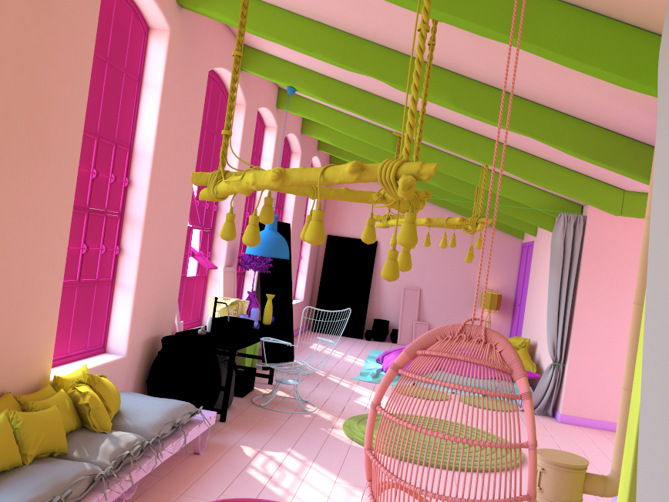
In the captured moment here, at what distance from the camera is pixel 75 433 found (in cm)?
436

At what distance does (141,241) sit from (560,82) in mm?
3654

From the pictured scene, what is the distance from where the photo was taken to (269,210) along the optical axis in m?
4.28

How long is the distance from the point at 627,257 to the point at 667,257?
324 inches

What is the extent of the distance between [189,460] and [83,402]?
153cm

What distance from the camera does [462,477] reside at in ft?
20.2

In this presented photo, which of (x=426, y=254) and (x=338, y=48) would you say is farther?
(x=426, y=254)

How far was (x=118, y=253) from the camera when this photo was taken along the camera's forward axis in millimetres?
5958

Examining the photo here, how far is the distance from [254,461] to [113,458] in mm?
1847

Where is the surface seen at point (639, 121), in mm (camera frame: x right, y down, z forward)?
(2227, -946, 5008)

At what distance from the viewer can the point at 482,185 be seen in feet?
28.6

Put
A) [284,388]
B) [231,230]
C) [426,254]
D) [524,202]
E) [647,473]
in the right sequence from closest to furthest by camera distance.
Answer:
1. [647,473]
2. [231,230]
3. [284,388]
4. [524,202]
5. [426,254]

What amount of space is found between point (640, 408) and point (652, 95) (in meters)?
2.68

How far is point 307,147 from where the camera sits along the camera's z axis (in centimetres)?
1275

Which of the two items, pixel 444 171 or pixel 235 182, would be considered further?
pixel 444 171

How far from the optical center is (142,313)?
6179mm

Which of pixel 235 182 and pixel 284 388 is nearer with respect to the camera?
pixel 235 182

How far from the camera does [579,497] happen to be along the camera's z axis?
13.1 feet

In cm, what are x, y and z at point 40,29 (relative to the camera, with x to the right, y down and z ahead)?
(-177, -133, 410)

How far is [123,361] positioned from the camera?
592 cm

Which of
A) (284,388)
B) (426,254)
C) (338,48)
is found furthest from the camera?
(426,254)

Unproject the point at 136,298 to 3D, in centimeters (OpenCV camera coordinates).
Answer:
(-175, 41, 600)

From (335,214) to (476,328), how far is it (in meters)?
12.4
